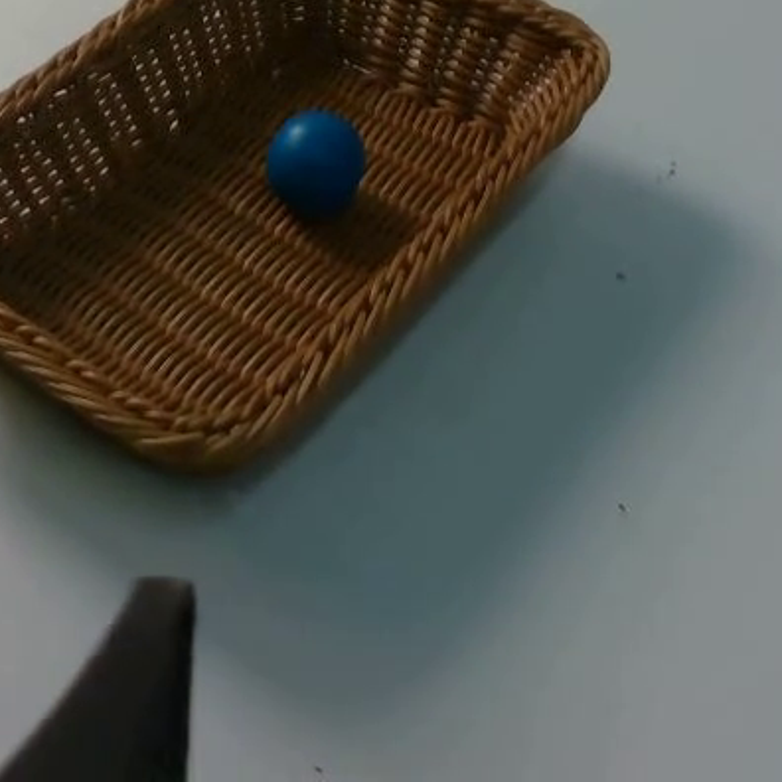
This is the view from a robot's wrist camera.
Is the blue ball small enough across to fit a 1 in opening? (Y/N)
N.
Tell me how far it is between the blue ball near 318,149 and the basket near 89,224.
Looks like 4.3 in.
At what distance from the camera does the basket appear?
I'd say 21.3 in.
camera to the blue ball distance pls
Somewhere near 20.3 in.
